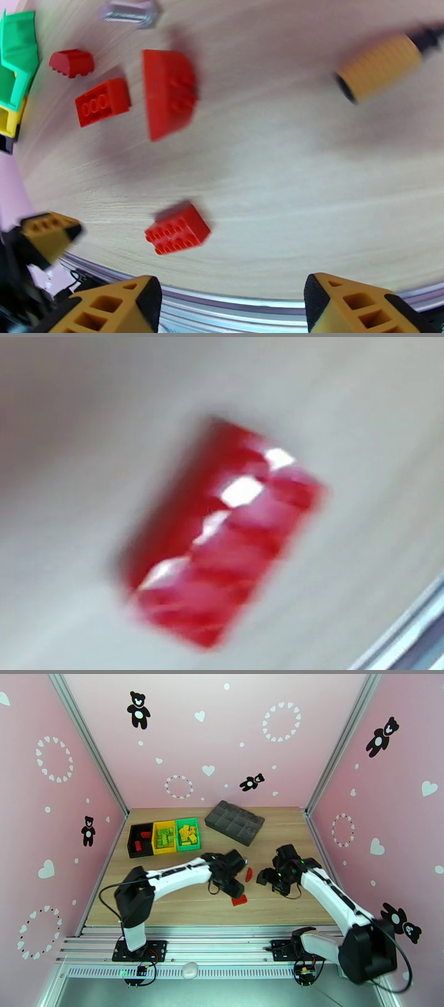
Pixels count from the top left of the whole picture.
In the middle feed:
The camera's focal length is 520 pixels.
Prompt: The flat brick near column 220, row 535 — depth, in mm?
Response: It's roughly 143 mm from the lens.

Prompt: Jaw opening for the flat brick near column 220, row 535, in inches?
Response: Just about 1.5 in.

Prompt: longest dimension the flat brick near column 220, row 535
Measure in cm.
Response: It's about 6.1 cm long.

